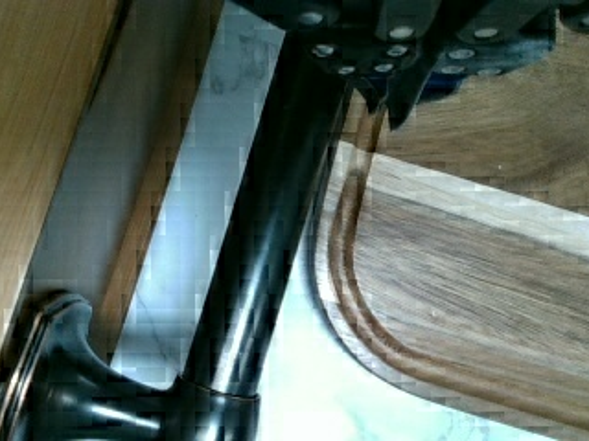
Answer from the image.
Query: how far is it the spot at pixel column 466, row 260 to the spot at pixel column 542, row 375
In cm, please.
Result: 5.4 centimeters
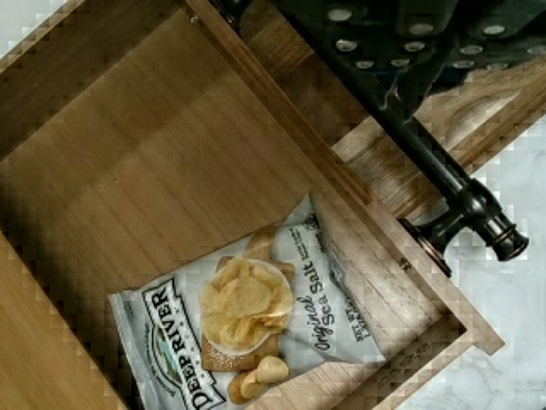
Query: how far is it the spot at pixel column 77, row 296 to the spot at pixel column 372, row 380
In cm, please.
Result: 24.2 centimeters
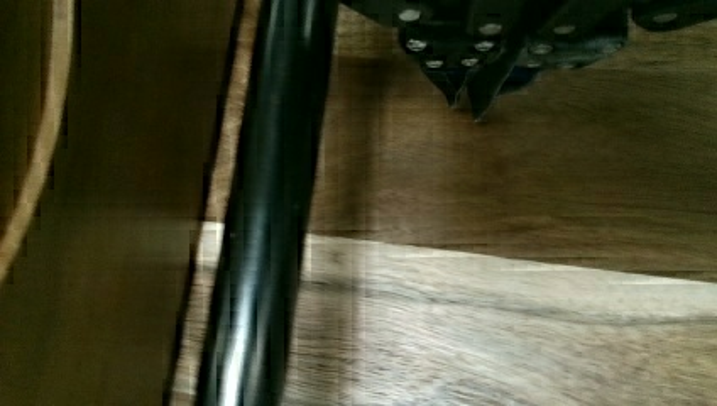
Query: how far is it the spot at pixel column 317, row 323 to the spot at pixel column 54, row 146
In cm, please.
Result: 10.2 centimeters
